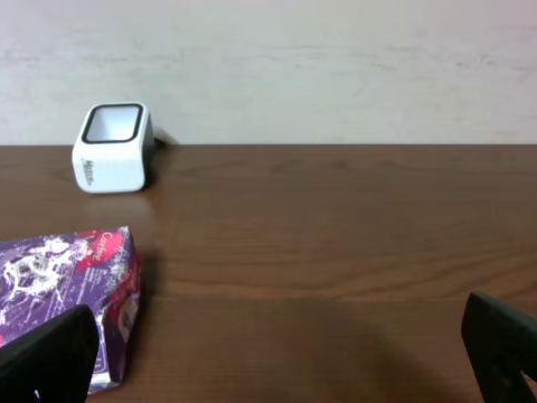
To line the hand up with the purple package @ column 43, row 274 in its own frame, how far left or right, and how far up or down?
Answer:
left: 0.172 metres, then down: 0.092 metres
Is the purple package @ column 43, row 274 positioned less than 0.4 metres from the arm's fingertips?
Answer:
yes
